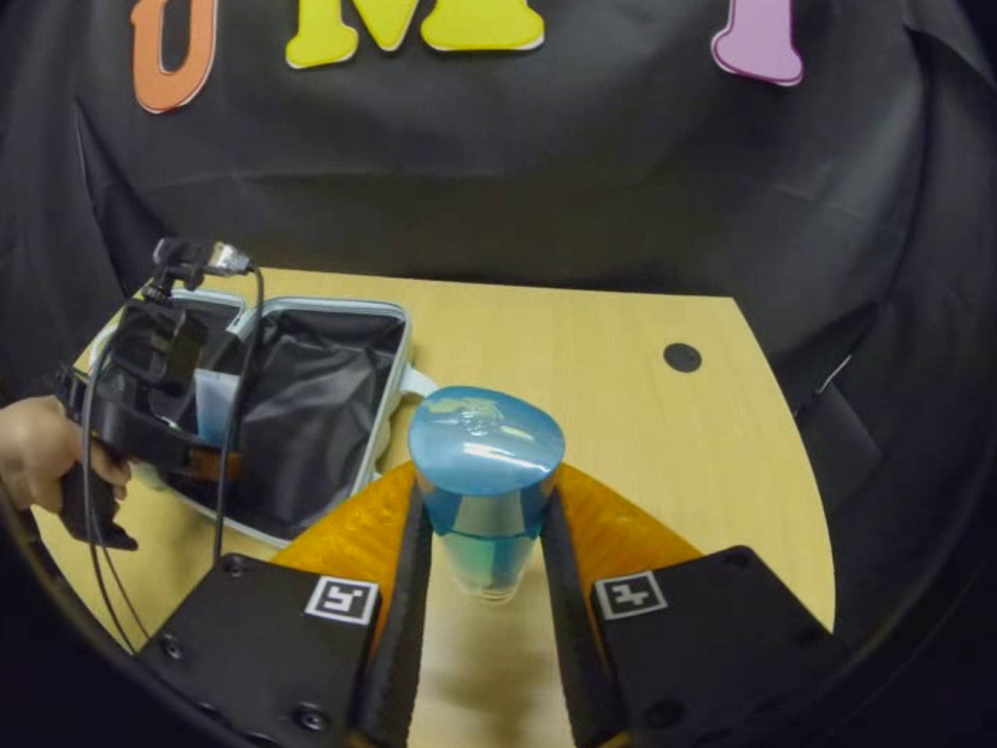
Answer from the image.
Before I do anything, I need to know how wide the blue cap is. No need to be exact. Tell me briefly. Something like 3 cm.
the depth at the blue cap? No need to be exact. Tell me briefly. About 11 cm from the camera.
